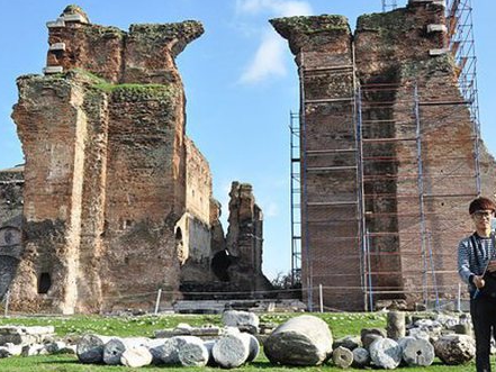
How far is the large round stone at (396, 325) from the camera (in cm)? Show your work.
Opposite edges: (396, 310), (396, 339)
Real span ≈ 38.4 cm
Apparent span = 339 - 310 = 29 px
Focal length ≈ 670 px
Depth = focal length · real span / apparent span = 670 · 38.4 / 29 = 887.2 cm
